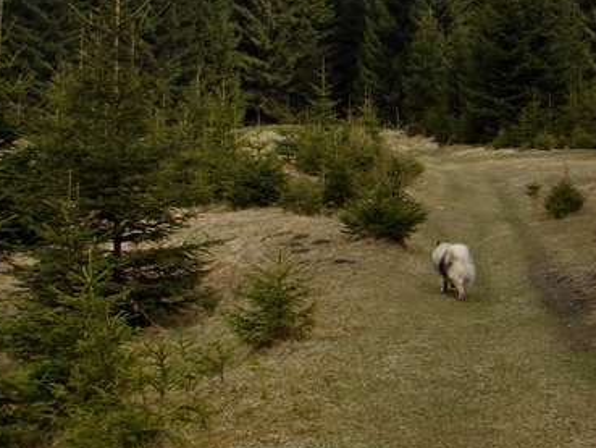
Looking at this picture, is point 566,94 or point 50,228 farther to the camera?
point 566,94

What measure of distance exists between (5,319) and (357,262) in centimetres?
657

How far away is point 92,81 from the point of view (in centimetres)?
1209

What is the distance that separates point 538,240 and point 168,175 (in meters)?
9.16

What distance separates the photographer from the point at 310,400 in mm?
8380

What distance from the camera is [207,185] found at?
68.2 feet

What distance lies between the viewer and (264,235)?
17.1m

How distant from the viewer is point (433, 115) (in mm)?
46204

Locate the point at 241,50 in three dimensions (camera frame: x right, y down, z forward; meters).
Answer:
(-3.62, -11.45, 56.26)

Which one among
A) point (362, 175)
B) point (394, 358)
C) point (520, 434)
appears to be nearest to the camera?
point (520, 434)

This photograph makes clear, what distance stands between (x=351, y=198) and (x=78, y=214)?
26.7 ft

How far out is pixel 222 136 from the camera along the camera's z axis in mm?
24109

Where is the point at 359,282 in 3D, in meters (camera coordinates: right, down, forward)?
(1.01, 0.93, 13.67)

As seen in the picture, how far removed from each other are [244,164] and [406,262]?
6.39m

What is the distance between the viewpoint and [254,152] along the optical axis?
75.9ft

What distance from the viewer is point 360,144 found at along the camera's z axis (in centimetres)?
2333

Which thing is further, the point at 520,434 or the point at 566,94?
the point at 566,94

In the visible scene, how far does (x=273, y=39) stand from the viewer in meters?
55.8

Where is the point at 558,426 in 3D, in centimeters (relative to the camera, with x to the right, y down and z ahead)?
(223, 174, 707)

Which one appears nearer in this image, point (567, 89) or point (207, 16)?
point (567, 89)

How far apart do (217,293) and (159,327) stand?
1.56 metres

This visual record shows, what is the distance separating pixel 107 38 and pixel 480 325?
659cm

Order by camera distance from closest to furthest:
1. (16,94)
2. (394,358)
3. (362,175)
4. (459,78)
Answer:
(394,358) < (16,94) < (362,175) < (459,78)
